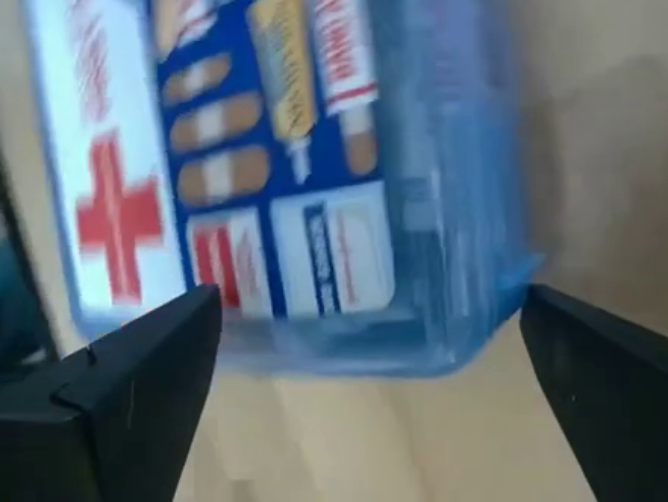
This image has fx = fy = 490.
To line the gripper up with the box seen at (277, 153), it needs to move 0.9 in to the left.
To aim directly at the box seen at (277, 153), the end effector must shift, in its own camera frame, up.
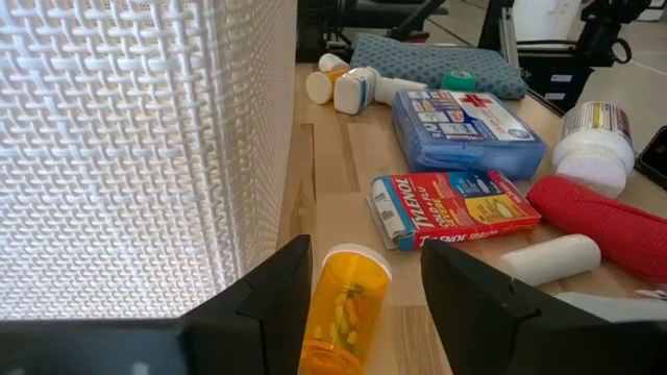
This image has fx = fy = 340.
To line the gripper up with the small white cylinder, it needs to move 6.1 in to the right.
To aim directly at the small white cylinder, the end effector must shift, in its own camera frame, down.
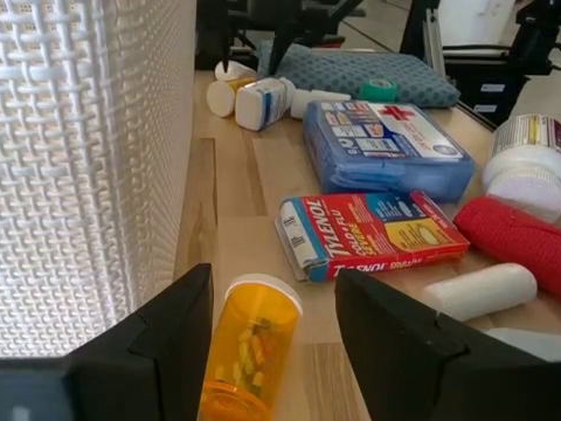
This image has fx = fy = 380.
To line the gripper up with the orange vial seen at (242, 344), it needs to move 0.4 in to the left.
To aim directly at the orange vial seen at (242, 344), the end effector must shift, in its own camera frame, down.
